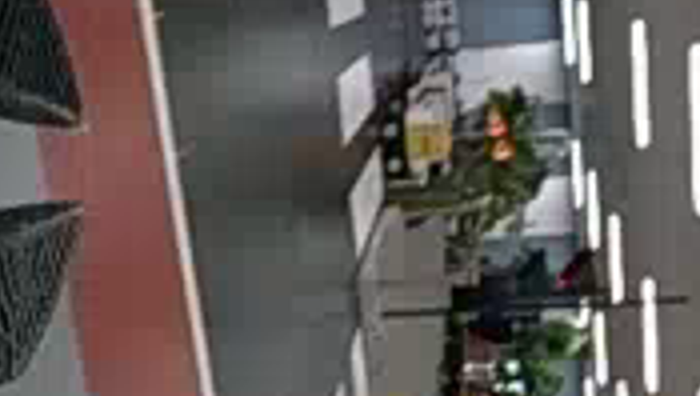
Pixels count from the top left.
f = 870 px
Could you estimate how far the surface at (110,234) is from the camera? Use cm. Depth: 264.9 cm.
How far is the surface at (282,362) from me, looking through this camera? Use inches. Roughly 180.7 in.
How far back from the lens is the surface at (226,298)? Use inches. About 147.8 in from the camera.
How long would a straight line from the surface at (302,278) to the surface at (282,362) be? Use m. About 0.672 m.
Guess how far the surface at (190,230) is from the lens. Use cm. Looks like 336.4 cm.
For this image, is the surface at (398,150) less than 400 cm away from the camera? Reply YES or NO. NO
